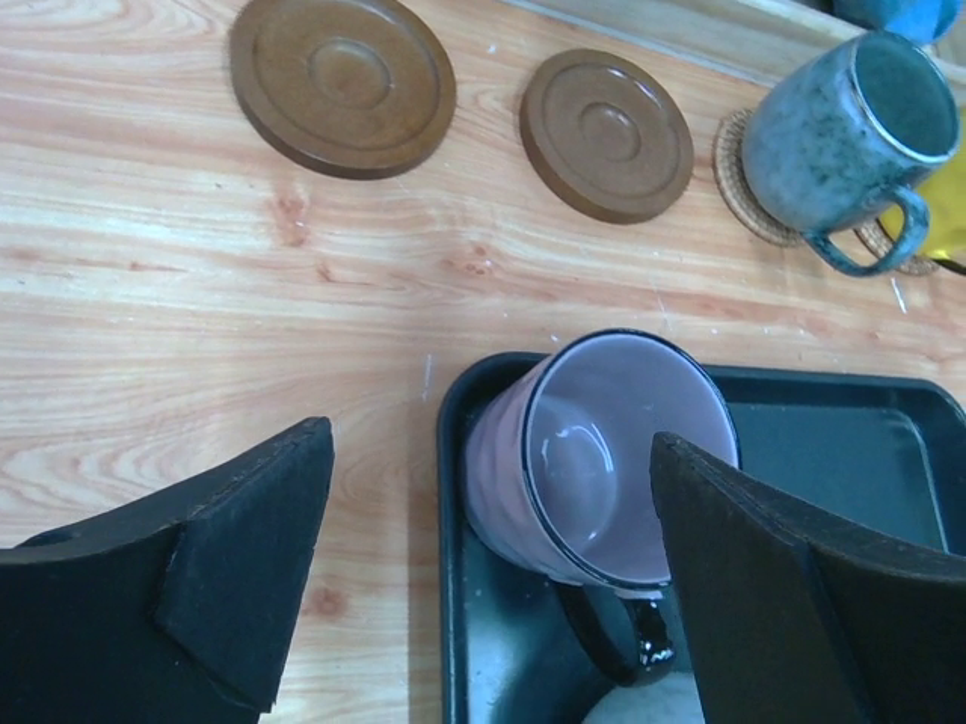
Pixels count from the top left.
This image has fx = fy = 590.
**Question:** Estimate the left/right move needed to align the gripper with the tan coaster at pixel (870,240).
**Answer:** 25.7 centimetres to the right

**Question:** Follow the gripper's pointing line: does it get within 3 centimetres of the dark brown coaster at pixel (343,82)? Write 1 for yes and 0 for no.
**Answer:** 0

